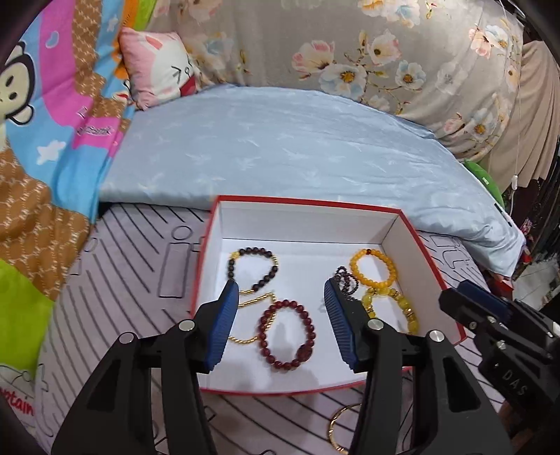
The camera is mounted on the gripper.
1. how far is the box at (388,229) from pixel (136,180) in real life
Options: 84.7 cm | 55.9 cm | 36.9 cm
36.9 cm
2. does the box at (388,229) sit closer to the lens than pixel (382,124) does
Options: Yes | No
Yes
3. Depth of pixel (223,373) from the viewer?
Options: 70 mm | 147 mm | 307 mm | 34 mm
147 mm
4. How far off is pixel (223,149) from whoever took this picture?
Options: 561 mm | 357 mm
357 mm
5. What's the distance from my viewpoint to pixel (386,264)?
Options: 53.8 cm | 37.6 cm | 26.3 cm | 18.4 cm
26.3 cm
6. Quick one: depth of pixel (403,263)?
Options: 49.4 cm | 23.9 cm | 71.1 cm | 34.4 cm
23.9 cm
